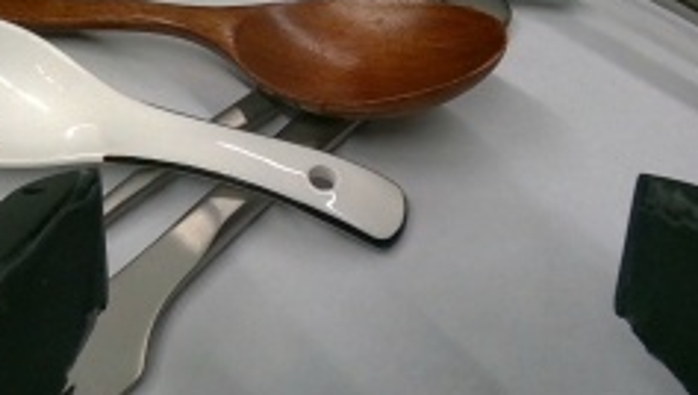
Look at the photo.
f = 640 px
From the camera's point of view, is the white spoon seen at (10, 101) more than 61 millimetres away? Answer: Yes
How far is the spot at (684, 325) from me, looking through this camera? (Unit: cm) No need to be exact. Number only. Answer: 9
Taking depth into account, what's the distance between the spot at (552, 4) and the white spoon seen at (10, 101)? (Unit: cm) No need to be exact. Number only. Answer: 15
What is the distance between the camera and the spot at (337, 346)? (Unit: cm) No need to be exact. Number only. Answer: 13
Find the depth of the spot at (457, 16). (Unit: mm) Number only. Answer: 151
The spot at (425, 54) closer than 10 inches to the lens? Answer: Yes
